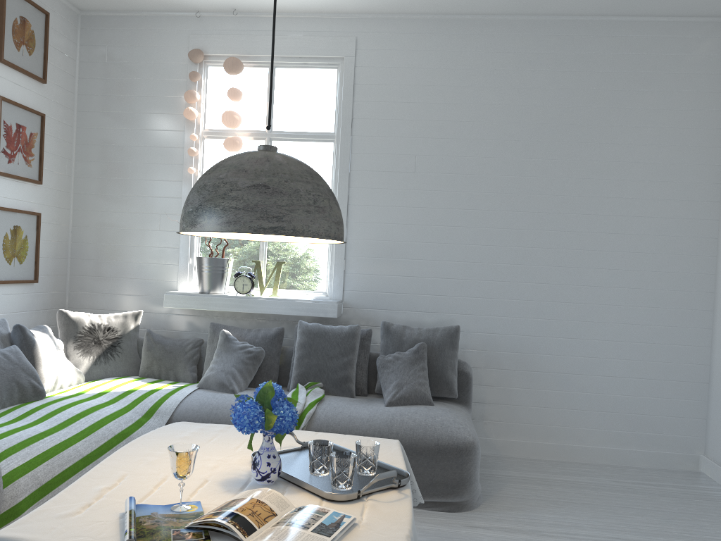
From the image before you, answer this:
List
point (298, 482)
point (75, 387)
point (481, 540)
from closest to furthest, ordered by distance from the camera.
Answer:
1. point (298, 482)
2. point (481, 540)
3. point (75, 387)

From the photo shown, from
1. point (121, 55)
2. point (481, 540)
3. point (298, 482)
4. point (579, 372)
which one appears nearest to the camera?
point (298, 482)

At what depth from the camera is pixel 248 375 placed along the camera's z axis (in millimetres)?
4746

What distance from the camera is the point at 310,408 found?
423 centimetres

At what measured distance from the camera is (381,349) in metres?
4.92

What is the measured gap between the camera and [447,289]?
531cm

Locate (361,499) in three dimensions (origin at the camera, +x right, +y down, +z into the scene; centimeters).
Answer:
(0, 74, 214)

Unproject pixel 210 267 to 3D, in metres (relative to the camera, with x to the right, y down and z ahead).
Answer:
(-1.26, -0.12, 5.25)

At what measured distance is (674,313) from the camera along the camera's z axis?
5123 mm

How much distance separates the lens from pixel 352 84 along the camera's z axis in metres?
5.36

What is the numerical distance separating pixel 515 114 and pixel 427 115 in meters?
0.73

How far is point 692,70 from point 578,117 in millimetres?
968

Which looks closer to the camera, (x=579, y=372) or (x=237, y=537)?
(x=237, y=537)

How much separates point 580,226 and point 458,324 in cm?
130

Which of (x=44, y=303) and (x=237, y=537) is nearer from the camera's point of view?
(x=237, y=537)

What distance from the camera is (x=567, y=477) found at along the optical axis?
475 centimetres

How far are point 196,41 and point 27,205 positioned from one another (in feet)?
6.56

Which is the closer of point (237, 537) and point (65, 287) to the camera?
point (237, 537)

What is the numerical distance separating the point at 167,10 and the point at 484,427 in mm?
4533

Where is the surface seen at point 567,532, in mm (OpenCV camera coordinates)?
(1230, 1488, 3703)

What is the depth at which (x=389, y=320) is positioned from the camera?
537 cm

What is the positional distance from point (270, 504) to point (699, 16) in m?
5.17

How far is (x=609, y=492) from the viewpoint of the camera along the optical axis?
4452 mm
